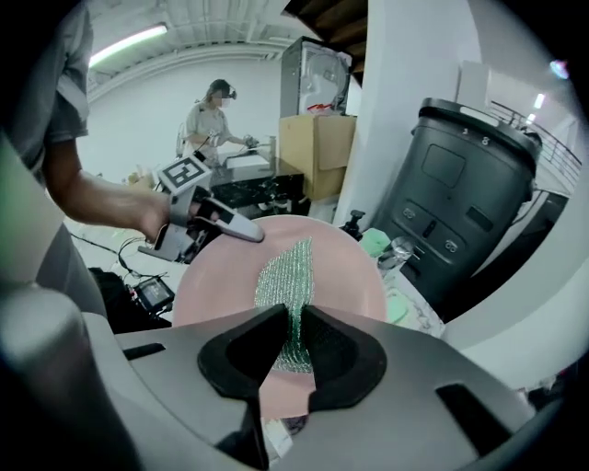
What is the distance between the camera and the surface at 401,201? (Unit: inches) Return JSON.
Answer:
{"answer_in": 21.6}
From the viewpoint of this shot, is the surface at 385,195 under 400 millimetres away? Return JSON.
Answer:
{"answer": false}
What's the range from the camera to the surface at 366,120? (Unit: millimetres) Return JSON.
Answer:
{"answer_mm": 491}
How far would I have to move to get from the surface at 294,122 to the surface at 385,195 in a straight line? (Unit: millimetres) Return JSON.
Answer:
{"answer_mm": 779}
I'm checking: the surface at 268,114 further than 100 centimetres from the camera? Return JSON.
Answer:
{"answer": true}
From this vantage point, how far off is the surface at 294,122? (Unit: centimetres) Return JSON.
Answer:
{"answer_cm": 66.8}
